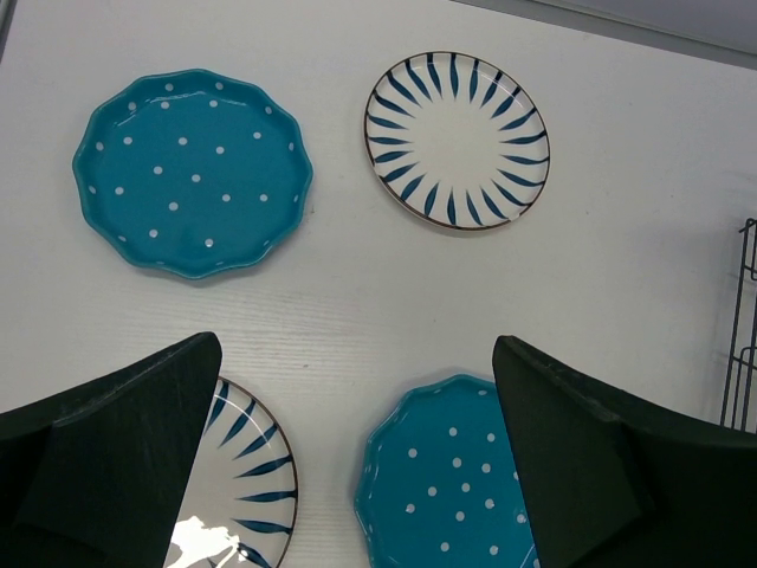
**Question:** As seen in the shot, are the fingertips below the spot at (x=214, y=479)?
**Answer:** No.

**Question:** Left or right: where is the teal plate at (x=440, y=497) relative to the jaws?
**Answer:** Aligning the TCP with the teal plate at (x=440, y=497) requires a shift to the right.

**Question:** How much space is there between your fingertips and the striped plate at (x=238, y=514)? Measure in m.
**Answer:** Straight-line range from the fingertips to the striped plate at (x=238, y=514): 0.284 meters.

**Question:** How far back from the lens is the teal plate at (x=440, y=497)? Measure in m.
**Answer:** The camera is separated from the teal plate at (x=440, y=497) by 0.397 meters.

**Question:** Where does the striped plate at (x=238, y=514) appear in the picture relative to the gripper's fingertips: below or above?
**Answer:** The striped plate at (x=238, y=514) appears below the gripper's fingertips in the picture.

